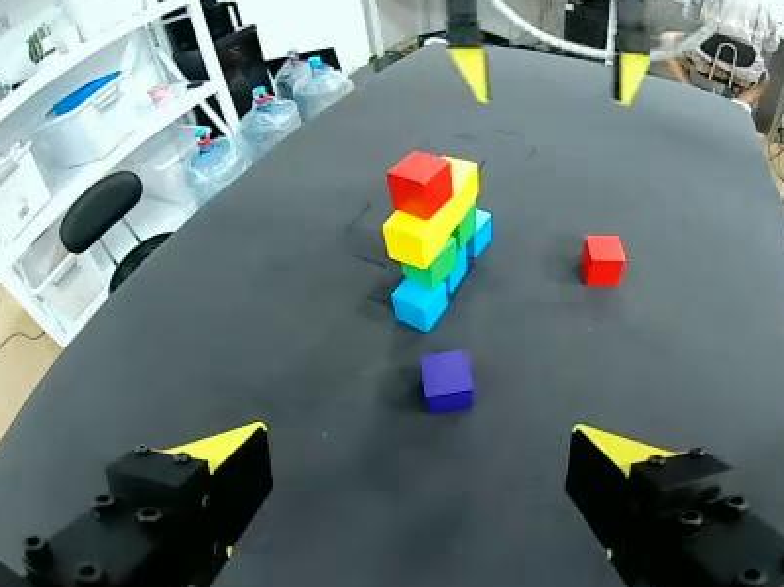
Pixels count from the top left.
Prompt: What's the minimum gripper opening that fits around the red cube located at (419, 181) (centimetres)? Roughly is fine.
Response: 4 cm

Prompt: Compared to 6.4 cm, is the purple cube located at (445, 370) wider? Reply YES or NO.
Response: NO

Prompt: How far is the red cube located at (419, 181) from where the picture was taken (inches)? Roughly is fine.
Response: 10 in

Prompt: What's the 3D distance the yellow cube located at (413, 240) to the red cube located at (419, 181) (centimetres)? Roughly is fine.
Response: 4 cm

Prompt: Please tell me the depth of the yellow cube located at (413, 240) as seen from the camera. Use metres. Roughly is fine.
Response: 0.26 m

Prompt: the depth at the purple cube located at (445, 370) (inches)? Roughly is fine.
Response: 10 in

